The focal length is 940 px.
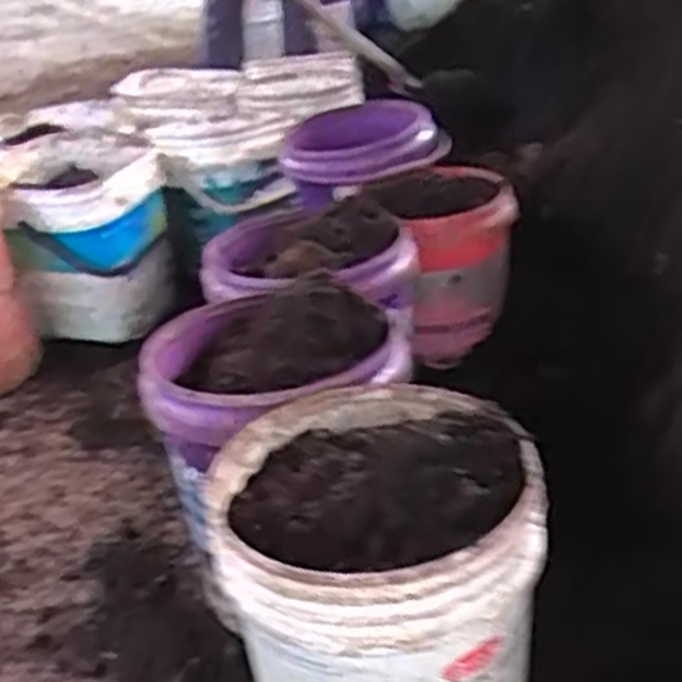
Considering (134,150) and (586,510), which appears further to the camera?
(134,150)

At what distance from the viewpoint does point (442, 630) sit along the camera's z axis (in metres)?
0.764

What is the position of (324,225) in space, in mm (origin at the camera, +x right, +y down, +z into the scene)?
(-24, -167, 1391)

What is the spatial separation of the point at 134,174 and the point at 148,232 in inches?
4.46

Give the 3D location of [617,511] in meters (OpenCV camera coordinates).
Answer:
(0.347, 0.214, 1.156)

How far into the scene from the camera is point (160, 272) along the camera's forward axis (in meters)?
1.862

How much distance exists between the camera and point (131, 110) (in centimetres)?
211.9

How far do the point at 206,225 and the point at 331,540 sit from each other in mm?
1122

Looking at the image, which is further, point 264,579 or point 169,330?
point 169,330

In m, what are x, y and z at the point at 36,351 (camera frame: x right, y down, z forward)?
(-0.590, 0.023, 1.847)

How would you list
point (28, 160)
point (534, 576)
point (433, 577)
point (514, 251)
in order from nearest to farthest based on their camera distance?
point (433, 577), point (534, 576), point (514, 251), point (28, 160)

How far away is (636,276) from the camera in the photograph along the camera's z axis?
161.9 centimetres

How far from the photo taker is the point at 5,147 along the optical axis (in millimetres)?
1987

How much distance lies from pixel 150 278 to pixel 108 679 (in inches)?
35.01

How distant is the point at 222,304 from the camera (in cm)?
123.7

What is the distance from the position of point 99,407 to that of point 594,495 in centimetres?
95.0

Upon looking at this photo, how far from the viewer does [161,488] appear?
1509 mm

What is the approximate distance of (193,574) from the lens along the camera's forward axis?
1.269 metres

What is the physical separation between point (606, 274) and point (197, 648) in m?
0.958

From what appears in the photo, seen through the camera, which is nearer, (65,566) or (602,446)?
(602,446)

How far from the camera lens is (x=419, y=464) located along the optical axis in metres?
0.865

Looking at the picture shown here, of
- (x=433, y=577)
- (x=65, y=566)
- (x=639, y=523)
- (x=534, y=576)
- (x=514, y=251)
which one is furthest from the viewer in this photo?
(x=514, y=251)

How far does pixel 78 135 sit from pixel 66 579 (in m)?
1.013
